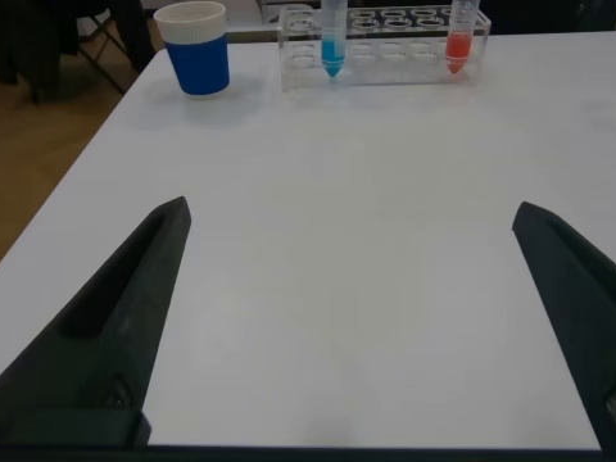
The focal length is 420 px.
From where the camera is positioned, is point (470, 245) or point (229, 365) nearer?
point (229, 365)

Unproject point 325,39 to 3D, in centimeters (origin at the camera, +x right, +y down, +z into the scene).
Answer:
(2.0, -21.9, 47.0)

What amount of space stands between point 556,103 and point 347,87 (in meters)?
0.238

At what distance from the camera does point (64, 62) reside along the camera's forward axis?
2.547 meters

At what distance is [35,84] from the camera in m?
2.056

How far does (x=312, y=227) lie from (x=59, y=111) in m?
2.225

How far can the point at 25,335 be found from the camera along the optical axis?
269 mm

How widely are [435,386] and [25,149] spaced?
2110mm

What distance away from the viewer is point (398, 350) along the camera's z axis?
9.82 inches

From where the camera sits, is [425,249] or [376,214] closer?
[425,249]

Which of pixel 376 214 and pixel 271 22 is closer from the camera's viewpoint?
pixel 376 214

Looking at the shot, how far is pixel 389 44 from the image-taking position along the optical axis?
0.509m

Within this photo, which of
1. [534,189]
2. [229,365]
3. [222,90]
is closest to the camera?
[229,365]

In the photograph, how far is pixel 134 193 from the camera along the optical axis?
37.1 cm

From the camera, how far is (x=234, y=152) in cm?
41.1

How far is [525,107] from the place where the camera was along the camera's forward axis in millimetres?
452

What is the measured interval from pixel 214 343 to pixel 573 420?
206 millimetres

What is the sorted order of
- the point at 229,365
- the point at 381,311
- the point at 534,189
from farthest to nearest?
1. the point at 534,189
2. the point at 381,311
3. the point at 229,365

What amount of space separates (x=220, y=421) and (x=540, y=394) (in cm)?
17.7

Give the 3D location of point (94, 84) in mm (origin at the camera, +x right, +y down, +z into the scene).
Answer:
(-1177, -810, 2291)

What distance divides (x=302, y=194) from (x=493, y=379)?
0.670 ft

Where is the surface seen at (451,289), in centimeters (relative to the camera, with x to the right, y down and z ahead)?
(9.8, 4.0, 28.0)

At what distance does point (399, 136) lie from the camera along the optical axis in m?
0.419
